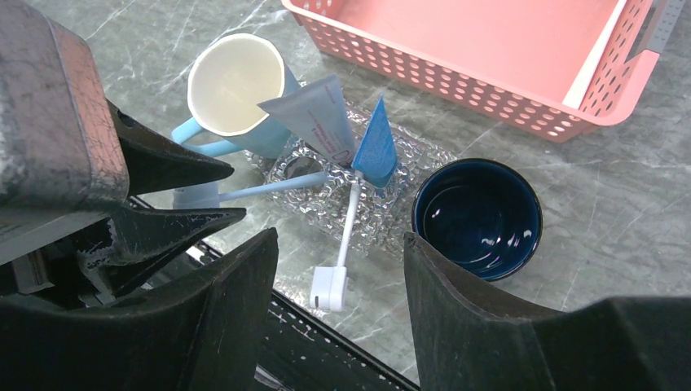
Any idea how far the spot at 153,228 is from the dark blue mug @ 477,216?

26.3 cm

camera to the dark blue mug @ 477,216 distance pls

32.5 cm

Say whether the spot at 289,148 is located less than 60 cm from the camera that shot this.

Yes

depth from camera for the spot at 437,230

32.8 cm

distance camera the spot at 153,228

16.3 cm

Not the pixel distance, the real one: how far is the spot at 286,318 from the spot at 534,174?

27.9 cm

I'd like the distance from the camera to the spot at 437,314.

8.7 cm

Camera distance of the spot at 534,174?

33.2 cm

